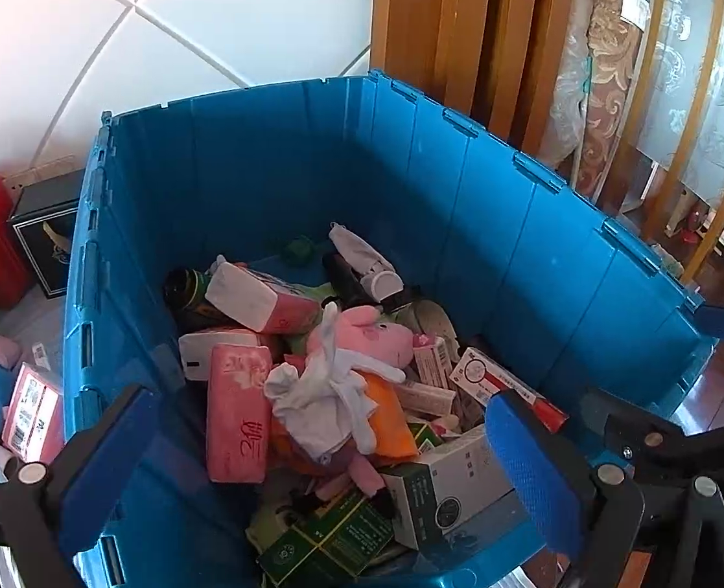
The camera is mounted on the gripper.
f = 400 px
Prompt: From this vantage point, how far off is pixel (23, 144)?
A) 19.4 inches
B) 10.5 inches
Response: A)

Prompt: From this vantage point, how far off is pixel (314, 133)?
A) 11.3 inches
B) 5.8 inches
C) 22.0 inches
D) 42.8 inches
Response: C)

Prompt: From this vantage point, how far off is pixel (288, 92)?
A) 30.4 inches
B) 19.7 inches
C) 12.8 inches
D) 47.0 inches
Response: B)

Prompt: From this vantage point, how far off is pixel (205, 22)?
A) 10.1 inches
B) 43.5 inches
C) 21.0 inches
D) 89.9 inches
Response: C)

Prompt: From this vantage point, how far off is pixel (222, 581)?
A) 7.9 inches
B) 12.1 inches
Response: A)

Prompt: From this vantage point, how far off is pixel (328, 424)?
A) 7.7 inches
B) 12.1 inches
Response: B)

